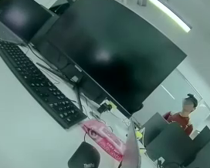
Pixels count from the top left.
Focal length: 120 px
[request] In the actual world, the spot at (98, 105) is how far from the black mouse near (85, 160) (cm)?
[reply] 54.3 centimetres
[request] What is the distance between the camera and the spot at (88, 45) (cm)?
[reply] 57.3 centimetres
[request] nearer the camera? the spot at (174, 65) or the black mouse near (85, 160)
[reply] The black mouse near (85, 160)
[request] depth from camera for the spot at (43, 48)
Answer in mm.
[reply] 712 millimetres
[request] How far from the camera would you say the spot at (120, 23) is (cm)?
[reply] 54.7 centimetres
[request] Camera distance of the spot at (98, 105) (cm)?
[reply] 72.5 centimetres
